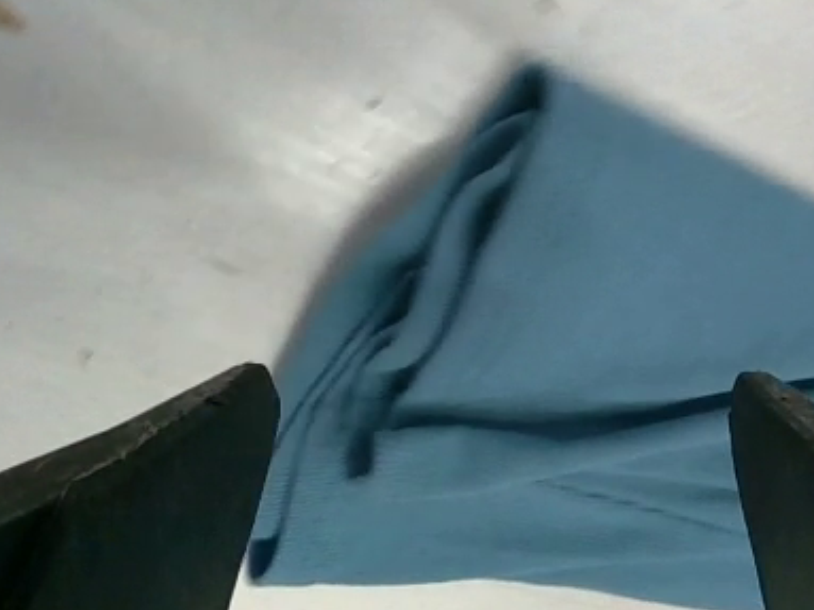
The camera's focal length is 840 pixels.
Prompt: Estimate the straight-line distance from the gripper tips to the ribbed cloth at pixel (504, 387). Round it.
Response: about 0.08 metres

